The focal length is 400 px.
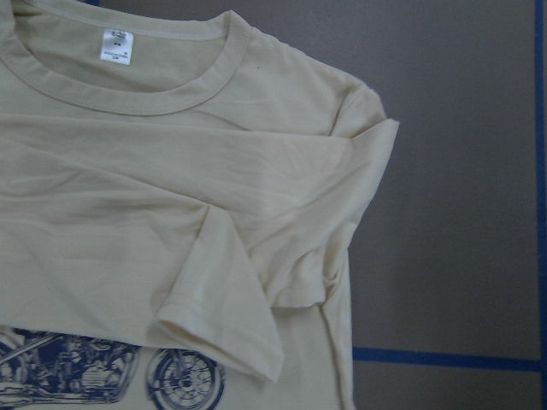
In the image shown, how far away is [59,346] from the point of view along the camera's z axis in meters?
0.259

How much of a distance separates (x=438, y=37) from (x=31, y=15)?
335 millimetres

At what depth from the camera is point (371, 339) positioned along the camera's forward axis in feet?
1.007

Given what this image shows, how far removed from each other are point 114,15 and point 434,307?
338mm

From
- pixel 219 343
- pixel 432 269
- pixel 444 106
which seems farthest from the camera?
pixel 444 106

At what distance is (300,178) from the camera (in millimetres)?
315

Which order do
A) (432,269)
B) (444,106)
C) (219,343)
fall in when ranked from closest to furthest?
(219,343) → (432,269) → (444,106)

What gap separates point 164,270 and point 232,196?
73 millimetres

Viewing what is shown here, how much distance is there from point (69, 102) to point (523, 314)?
0.399 meters

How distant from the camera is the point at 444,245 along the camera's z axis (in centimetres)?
33.1

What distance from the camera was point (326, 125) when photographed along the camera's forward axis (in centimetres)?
32.7

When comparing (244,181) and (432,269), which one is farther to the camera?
(432,269)

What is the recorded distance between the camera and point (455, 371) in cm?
31.6

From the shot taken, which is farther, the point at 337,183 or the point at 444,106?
the point at 444,106

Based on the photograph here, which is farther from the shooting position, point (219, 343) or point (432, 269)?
point (432, 269)

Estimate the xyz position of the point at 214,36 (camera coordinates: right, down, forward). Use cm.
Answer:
(-4.8, -13.6, 31.6)

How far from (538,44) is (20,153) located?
46.2 centimetres

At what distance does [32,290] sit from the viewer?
0.860ft

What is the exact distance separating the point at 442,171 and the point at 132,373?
0.289 meters

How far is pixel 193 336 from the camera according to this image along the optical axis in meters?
0.274

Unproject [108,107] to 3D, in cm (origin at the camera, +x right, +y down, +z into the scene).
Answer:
(-12.2, -7.3, 29.1)

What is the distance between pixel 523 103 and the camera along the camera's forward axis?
0.370 meters

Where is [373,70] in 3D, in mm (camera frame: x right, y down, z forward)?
(85, -118, 343)
